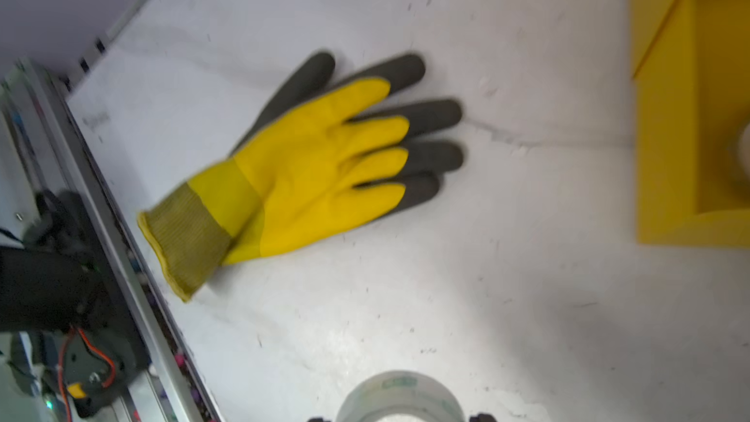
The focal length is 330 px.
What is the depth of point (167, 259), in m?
0.229
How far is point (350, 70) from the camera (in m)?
0.258
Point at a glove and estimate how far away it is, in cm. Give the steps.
Position in the image: (327, 166)
Endpoints: (138, 223), (437, 99)
Apparent size = √((437 − 138)² + (223 − 99)²) = 324 px
Actual size ≈ 22.7 cm
Distance from the camera = focal length × actual size / apparent size = 330 × 22.7 / 324 = 23.1 cm
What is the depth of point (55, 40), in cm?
38.6
